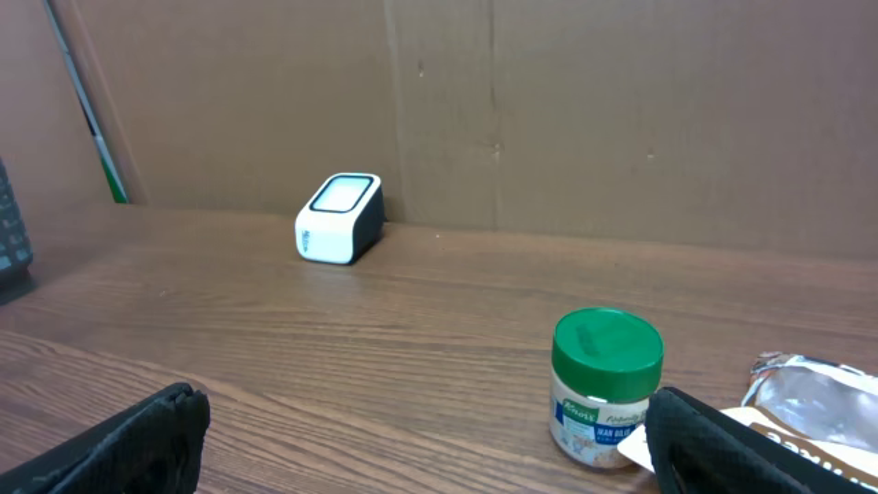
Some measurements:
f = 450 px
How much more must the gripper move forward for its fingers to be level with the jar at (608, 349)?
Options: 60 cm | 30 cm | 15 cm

15 cm

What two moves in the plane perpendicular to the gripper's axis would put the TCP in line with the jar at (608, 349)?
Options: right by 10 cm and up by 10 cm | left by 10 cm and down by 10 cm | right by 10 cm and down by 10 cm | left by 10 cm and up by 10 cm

right by 10 cm and down by 10 cm

